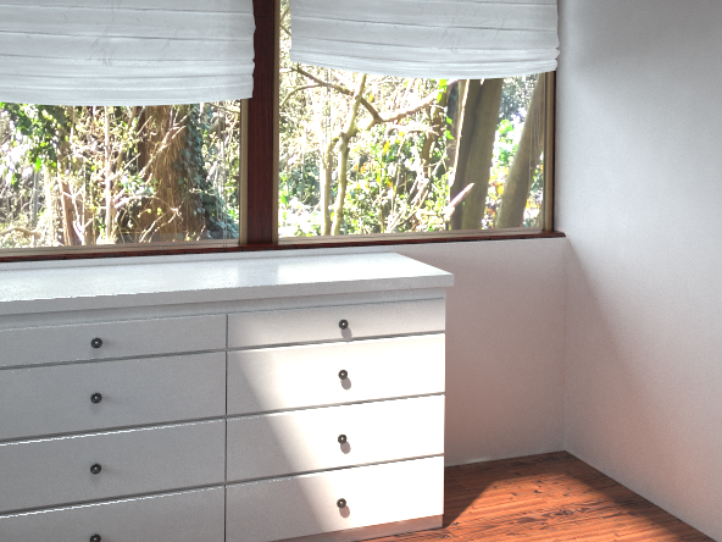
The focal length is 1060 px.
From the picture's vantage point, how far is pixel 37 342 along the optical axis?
10.7ft

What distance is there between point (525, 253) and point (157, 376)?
66.9 inches

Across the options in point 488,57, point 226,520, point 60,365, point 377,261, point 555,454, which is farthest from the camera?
point 555,454

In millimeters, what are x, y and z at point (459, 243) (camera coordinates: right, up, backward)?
(398, 112, -4312)

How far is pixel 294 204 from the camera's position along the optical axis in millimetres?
4191

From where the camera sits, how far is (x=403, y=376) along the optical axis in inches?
144

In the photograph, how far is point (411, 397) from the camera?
3704 millimetres

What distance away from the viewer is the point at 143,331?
132 inches

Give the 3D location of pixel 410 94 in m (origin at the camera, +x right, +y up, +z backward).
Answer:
(0.20, 0.71, -4.28)

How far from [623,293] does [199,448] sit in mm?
1698

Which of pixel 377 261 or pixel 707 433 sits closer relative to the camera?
pixel 707 433

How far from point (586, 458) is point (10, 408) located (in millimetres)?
2304

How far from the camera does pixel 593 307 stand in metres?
4.32

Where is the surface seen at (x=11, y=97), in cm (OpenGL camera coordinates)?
(-120, 60, -371)

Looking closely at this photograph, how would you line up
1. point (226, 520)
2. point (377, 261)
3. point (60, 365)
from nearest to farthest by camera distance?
1. point (60, 365)
2. point (226, 520)
3. point (377, 261)

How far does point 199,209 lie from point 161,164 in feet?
0.73

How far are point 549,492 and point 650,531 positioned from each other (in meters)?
0.48

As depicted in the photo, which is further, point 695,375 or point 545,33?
point 545,33

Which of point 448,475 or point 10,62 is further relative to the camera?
point 448,475

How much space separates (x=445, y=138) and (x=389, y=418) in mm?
1263

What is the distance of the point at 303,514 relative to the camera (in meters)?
3.61

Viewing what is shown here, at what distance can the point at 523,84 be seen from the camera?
14.6ft

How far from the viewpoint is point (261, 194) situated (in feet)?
13.6
